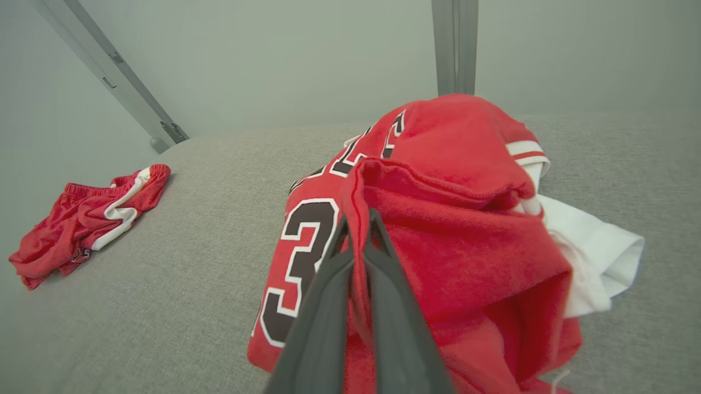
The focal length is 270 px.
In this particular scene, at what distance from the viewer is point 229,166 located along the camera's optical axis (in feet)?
1.247

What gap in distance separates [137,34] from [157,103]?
0.258 meters

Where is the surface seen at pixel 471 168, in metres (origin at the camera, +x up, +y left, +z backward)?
(0.013, -0.054, -0.121)

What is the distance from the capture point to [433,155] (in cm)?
12.8

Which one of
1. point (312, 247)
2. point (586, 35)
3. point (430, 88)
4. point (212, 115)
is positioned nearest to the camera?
point (312, 247)

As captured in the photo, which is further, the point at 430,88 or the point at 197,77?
the point at 197,77

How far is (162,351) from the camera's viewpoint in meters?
0.212

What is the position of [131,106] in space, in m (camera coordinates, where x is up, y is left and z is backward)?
(0.292, 0.705, -0.847)

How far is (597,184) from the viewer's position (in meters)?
0.203

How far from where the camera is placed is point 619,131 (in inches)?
9.48

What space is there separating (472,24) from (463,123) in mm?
456

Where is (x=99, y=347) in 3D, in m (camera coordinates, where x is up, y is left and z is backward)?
(-0.138, 0.228, -0.234)

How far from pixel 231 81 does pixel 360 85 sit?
1.273ft

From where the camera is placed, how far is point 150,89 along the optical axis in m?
0.916

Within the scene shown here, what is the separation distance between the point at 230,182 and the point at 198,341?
0.194 m

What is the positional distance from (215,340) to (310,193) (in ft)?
0.459

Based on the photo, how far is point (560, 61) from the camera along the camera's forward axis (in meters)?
0.466

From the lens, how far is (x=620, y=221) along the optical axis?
178mm

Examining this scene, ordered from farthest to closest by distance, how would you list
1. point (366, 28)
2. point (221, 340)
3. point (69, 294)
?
point (366, 28)
point (69, 294)
point (221, 340)

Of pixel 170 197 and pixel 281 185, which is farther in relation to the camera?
pixel 170 197

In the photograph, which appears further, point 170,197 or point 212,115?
point 212,115

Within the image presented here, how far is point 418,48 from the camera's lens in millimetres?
534

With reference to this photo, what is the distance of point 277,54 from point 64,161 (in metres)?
0.658
